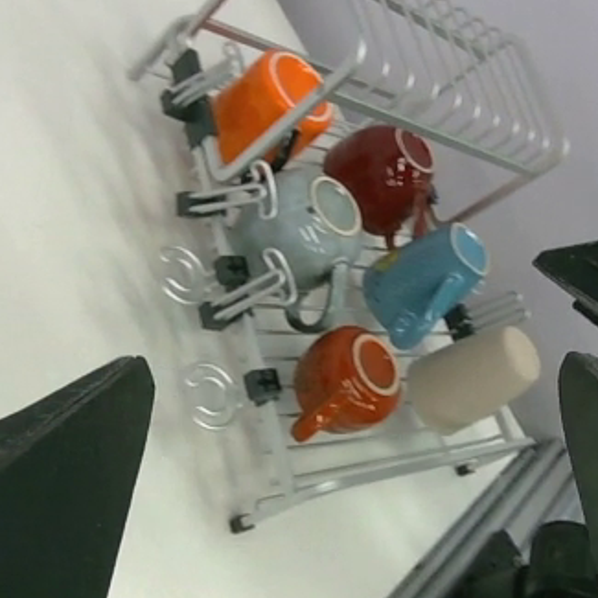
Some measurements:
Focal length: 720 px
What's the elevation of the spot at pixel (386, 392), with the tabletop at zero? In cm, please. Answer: 10.7
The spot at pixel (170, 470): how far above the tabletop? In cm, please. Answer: 0.0
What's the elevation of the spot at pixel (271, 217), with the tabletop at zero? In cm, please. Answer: 11.2
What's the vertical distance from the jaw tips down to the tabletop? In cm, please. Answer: 34.9
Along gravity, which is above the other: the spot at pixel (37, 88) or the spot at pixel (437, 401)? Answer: spot at pixel (437, 401)
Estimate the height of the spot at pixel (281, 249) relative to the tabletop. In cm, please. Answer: 10.9
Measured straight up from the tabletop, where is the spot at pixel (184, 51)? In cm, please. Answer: 7.9
